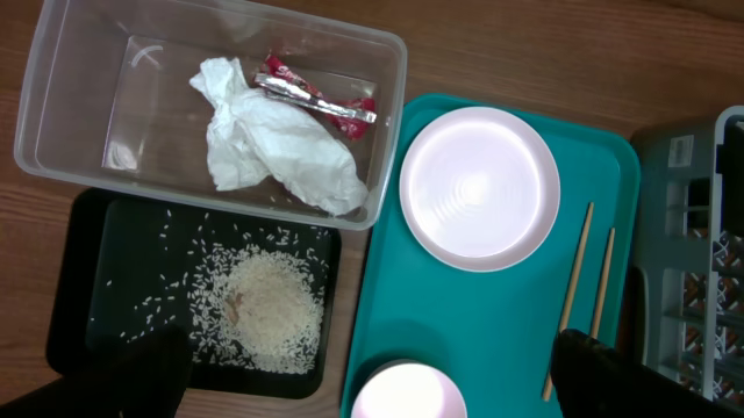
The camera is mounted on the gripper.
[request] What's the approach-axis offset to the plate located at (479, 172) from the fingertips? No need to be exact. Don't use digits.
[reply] Thirty-five centimetres.
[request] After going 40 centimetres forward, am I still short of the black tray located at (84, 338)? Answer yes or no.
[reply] No.
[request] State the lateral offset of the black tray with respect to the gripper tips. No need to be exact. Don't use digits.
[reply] Left: thirty-one centimetres.
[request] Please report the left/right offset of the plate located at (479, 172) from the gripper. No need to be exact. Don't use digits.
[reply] Right: twelve centimetres.
